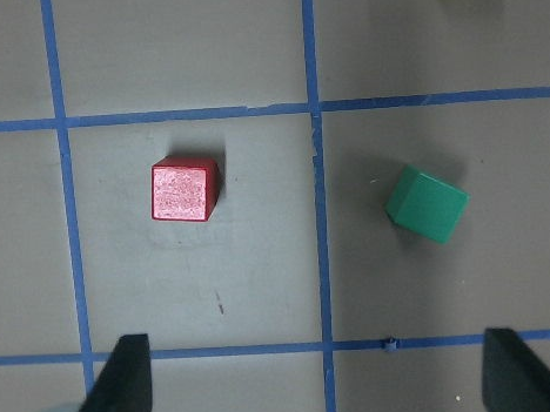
<question>If a zoomed-in crop is centered on the green block seen at <424, 204> and I want it on the red block seen at <185, 181> instead, which way do I slide the crop, right or left?</question>
<answer>left</answer>
<question>In a mirror-image copy of this photo, is the red block seen at <185, 181> to the right or left of the green block seen at <424, 204>?</question>
<answer>right</answer>
